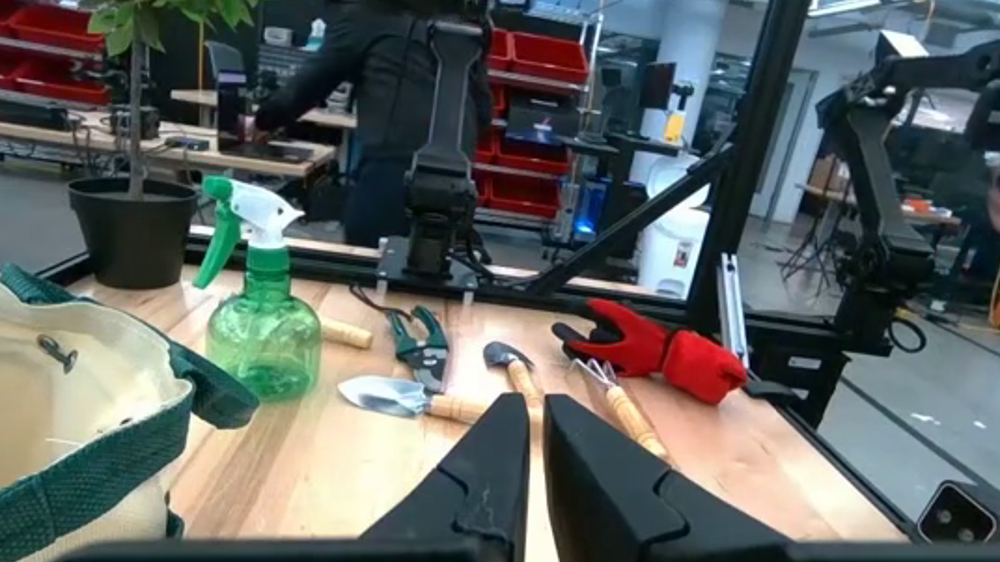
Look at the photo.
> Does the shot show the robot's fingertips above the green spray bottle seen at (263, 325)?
No.
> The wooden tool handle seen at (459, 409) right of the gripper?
No.
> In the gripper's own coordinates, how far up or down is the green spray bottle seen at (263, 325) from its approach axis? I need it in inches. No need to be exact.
4 inches down.
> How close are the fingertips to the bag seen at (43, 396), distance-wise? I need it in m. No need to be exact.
Roughly 0.25 metres.
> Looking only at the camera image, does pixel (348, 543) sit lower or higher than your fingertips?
Lower.
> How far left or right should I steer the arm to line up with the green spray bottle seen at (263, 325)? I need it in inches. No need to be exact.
7 inches left.
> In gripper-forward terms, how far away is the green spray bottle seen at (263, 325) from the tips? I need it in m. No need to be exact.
Roughly 0.33 metres.
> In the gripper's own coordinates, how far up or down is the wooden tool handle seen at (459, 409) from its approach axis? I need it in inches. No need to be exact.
7 inches down.
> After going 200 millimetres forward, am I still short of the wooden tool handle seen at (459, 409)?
Yes.
